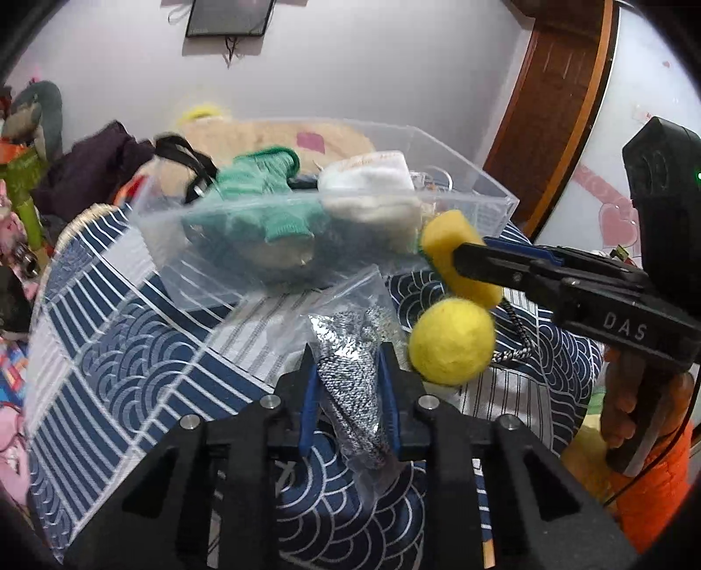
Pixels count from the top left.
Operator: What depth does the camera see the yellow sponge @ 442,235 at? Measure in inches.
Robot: 5.5 in.
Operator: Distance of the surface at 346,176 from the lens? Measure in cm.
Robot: Approximately 17.0 cm.
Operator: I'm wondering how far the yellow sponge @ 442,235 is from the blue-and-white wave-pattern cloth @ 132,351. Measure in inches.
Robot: Approximately 7.7 in.
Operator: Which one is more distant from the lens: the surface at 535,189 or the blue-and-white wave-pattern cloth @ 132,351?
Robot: I'd go with the surface at 535,189.
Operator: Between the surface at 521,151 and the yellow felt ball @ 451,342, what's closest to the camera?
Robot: I'd say the yellow felt ball @ 451,342.
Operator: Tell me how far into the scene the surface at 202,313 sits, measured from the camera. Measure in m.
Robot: 0.148 m.
